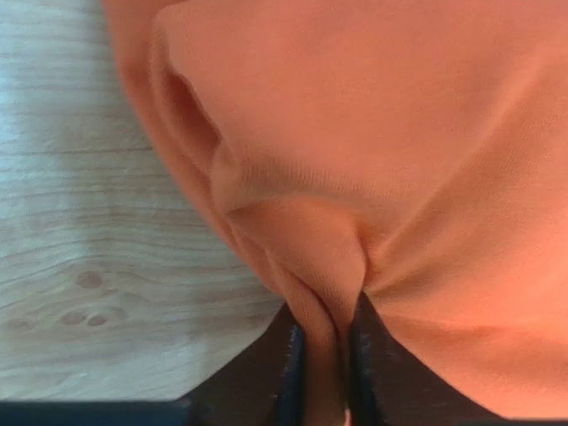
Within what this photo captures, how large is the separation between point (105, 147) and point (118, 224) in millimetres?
18

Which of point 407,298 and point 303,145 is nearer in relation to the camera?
point 303,145

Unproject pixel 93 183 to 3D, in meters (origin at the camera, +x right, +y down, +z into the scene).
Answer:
(-0.041, -0.006, 0.125)

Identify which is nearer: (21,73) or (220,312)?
(21,73)

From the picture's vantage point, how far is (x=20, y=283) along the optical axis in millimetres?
128

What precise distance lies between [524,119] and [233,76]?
0.238ft

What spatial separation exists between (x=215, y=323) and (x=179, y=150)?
4.9 centimetres

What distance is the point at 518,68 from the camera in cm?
12.7

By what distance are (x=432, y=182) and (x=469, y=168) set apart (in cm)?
1.1

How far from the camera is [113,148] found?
0.404ft

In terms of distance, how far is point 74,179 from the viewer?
4.85 inches

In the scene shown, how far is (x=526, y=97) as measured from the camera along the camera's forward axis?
0.131m

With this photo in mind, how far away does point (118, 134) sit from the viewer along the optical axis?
12.2cm

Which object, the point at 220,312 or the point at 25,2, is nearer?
the point at 25,2

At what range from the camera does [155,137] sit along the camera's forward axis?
0.121 m

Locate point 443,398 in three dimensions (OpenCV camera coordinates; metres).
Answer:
(0.023, 0.027, 0.076)

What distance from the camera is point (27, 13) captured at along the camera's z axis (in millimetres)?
110

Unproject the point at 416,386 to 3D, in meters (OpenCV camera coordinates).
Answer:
(0.020, 0.026, 0.081)

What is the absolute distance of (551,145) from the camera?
0.135 meters

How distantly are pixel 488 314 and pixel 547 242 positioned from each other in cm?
2.6

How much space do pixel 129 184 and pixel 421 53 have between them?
72 mm
